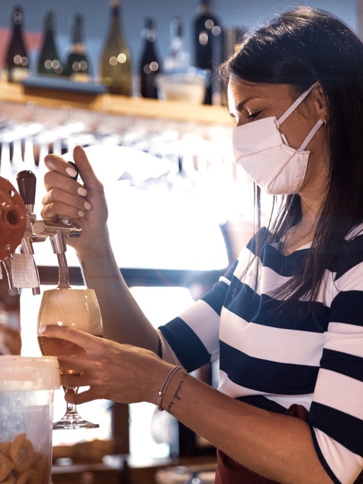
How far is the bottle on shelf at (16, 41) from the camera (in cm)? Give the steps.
Opposite edges: (20, 6), (11, 82)
Physical span ≈ 34.0 cm
Apparent span = √((20 - 11)² + (82 - 6)²) = 77 px
Focal length ≈ 740 px
Distance from the camera = focal length · physical span / apparent span = 740 · 34.0 / 77 = 326.8 cm
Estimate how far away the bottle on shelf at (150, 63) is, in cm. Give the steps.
Opposite edges: (152, 18), (145, 98)
Physical span ≈ 37.1 cm
Apparent span = √((152 - 145)² + (98 - 18)²) = 80 px
Distance from the camera = focal length · physical span / apparent span = 740 · 37.1 / 80 = 343.2 cm
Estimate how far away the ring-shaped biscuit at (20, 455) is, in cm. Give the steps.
Opposite edges: (21, 433), (21, 471)
Physical span ≈ 3.9 cm
Apparent span = 471 - 433 = 38 px
Distance from the camera = focal length · physical span / apparent span = 740 · 3.9 / 38 = 75.9 cm
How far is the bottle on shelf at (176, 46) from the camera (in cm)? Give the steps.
Opposite edges: (176, 17), (176, 72)
Physical span ≈ 23.5 cm
Apparent span = 72 - 17 = 55 px
Distance from the camera = focal length · physical span / apparent span = 740 · 23.5 / 55 = 316.2 cm
